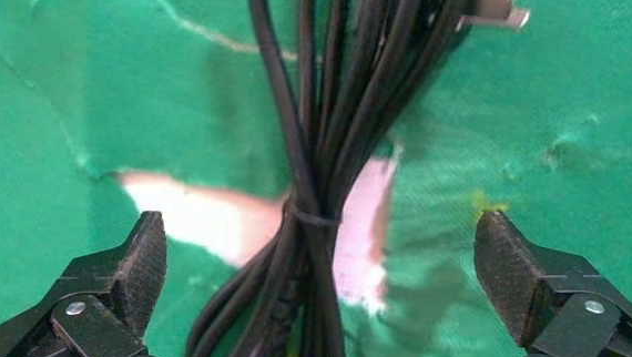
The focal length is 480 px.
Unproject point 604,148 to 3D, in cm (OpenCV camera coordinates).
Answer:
(10.4, -1.1, 17.9)

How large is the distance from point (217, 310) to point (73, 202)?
8.3cm

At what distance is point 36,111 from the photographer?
0.673 feet

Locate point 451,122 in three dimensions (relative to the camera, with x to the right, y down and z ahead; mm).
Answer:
(51, -21, 185)

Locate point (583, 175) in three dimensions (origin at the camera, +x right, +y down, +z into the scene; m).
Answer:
(0.098, -0.001, 0.182)

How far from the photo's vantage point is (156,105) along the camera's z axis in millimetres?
196

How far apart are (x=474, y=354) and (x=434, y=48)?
0.417 feet

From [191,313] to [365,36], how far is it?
0.144 metres

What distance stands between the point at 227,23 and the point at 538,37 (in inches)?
4.46

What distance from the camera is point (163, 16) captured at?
0.190m

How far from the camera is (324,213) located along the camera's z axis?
162mm

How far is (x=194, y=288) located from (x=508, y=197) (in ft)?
0.449

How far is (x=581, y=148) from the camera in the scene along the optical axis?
0.592 ft

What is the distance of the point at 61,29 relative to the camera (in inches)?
7.73

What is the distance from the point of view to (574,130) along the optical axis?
17.9 centimetres

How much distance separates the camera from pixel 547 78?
6.98 inches

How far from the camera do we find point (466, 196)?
0.617 feet

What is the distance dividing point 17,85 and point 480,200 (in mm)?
200
